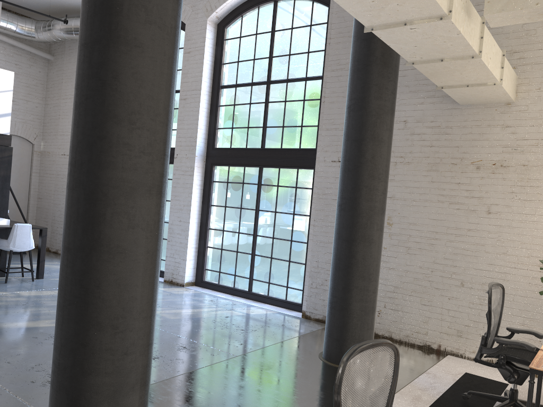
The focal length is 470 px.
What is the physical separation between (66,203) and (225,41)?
6629 millimetres

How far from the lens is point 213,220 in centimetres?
840

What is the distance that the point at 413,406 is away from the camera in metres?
4.04

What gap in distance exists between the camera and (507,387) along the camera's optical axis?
15.5 feet

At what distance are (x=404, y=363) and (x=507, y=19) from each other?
3.56 metres

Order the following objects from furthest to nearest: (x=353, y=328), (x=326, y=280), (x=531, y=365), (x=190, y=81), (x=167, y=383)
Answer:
(x=190, y=81), (x=326, y=280), (x=353, y=328), (x=167, y=383), (x=531, y=365)

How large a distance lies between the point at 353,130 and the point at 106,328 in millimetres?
3362

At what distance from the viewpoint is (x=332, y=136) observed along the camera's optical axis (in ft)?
21.9

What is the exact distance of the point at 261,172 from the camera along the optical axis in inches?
307

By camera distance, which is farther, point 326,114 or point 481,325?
point 326,114

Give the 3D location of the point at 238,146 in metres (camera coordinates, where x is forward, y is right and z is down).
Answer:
(8.13, -0.57, -1.11)

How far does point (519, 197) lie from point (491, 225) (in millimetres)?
421

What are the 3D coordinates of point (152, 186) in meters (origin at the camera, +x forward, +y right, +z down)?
(2.48, -0.63, -0.13)

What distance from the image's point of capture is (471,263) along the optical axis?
5.52 meters

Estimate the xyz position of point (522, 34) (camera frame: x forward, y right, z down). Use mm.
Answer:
(5292, 2820, -1983)

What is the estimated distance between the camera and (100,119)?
235cm

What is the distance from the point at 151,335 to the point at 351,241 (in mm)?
2748

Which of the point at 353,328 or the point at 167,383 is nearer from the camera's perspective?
the point at 167,383

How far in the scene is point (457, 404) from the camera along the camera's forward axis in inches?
164

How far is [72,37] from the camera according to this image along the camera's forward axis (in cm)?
1008

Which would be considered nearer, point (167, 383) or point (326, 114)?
point (167, 383)

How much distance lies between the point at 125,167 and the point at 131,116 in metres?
0.26

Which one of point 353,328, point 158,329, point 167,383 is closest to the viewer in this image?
point 167,383
